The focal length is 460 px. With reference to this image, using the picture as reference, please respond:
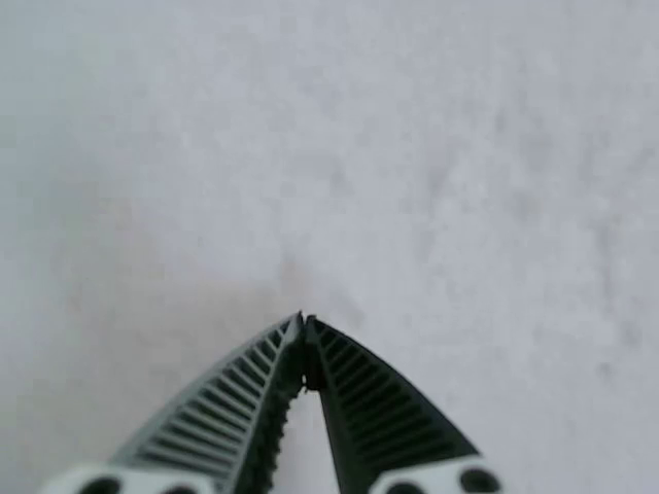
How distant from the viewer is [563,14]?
0.496 ft

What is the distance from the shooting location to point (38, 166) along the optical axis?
0.555 feet

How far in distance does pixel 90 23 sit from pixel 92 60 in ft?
0.05

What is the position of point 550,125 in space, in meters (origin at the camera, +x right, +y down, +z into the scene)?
(0.072, -0.041, 0.152)

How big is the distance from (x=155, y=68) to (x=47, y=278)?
85mm

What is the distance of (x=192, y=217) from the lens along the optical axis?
160 millimetres

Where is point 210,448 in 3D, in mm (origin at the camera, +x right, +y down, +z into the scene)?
(-22, 36, 85)

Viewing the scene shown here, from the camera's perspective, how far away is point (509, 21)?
0.15 metres

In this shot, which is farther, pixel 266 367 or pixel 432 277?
pixel 432 277

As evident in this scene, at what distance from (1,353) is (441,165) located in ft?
0.55

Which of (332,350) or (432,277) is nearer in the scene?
(332,350)

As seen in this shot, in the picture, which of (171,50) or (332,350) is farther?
(171,50)

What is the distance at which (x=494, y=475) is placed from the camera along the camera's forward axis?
0.252ft

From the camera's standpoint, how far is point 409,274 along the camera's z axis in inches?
6.00

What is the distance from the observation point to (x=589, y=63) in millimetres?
151

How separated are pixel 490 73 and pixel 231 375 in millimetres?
126

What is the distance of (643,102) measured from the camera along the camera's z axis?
0.486ft

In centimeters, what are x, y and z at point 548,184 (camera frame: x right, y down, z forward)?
(7.1, -2.1, 15.1)

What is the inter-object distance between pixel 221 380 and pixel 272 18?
127mm

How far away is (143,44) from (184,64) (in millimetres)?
18

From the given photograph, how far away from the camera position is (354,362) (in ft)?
0.35
